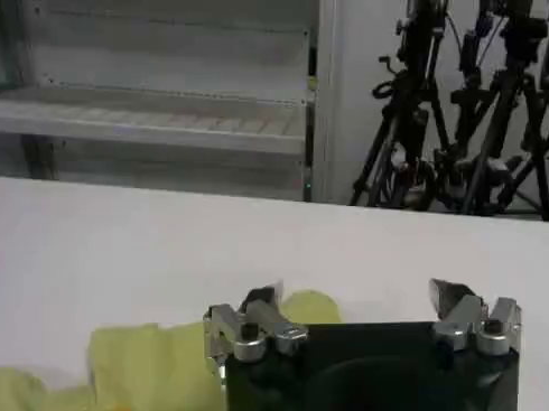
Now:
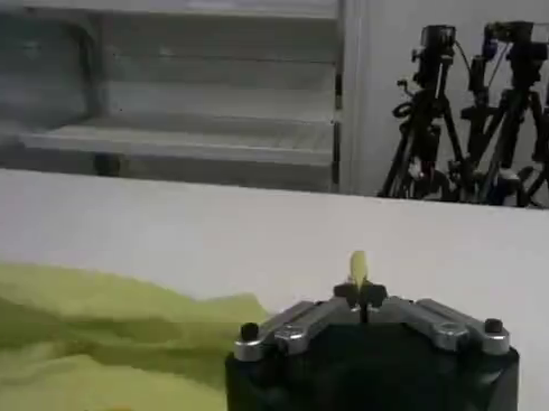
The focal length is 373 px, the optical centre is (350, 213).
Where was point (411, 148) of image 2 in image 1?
[394, 135]
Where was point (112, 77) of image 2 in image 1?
[39, 40]
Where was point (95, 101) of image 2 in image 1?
[18, 68]
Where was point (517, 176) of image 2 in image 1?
[505, 166]
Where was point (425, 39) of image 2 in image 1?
[412, 9]
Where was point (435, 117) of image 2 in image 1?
[422, 100]
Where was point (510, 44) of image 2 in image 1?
[505, 18]
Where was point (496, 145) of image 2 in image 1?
[487, 133]
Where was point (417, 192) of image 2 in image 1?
[399, 184]
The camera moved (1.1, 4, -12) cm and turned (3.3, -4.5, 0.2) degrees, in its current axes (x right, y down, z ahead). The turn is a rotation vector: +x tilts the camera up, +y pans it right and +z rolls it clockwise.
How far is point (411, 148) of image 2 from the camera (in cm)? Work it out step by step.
Same point in image 1: (394, 135)
Lens distortion: small
Corrected for the turn = (394, 135) rotated by (-3.3, 4.5, -0.2) degrees = (423, 156)
Shift in x = 423 - 411 = 12 px
Pixels from centre = 423 - 350 = 73 px
Depth = (focal length * move right - pixels from centre * move ahead) / shift = (373 * 1.1 - 73 * (-12)) / 12 = (410.3 - (-876)) / 12 = 1286.3 / 12 = 107.2 cm
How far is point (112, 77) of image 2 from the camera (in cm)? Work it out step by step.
Same point in image 1: (39, 40)
Lens distortion: small
Corrected for the turn = (39, 40) rotated by (-3.3, 4.5, -0.2) degrees = (92, 75)
Shift in x = 92 - 112 = -20 px
Pixels from centre = 92 - 350 = -258 px
Depth = (focal length * move right - pixels from centre * move ahead) / shift = (373 * 1.1 - (-258) * (-12)) / (-20) = (410.3 - 3096) / (-20) = -2685.7 / (-20) = 134.3 cm
